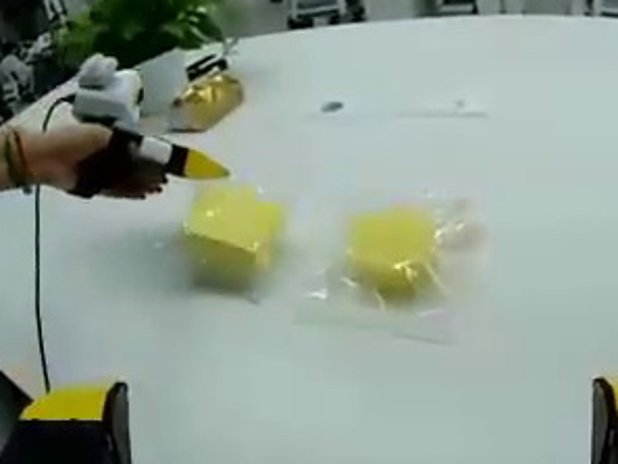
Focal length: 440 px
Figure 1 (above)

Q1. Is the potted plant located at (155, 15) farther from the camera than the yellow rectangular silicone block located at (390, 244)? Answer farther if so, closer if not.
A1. farther

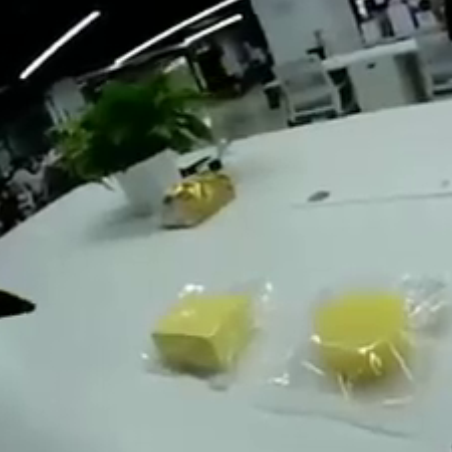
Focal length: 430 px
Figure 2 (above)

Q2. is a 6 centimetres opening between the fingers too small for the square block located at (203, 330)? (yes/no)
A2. yes

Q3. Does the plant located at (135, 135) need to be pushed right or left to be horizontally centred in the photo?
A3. right

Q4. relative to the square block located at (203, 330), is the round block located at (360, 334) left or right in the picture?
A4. right

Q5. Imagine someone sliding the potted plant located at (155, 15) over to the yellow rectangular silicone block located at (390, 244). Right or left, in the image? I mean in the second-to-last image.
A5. right

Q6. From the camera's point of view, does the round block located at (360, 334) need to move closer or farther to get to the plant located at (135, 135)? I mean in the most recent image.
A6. farther

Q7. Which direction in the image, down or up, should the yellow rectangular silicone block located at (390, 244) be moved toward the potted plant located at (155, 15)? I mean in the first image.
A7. up

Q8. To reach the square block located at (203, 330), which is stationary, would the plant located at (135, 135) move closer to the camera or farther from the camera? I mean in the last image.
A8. closer

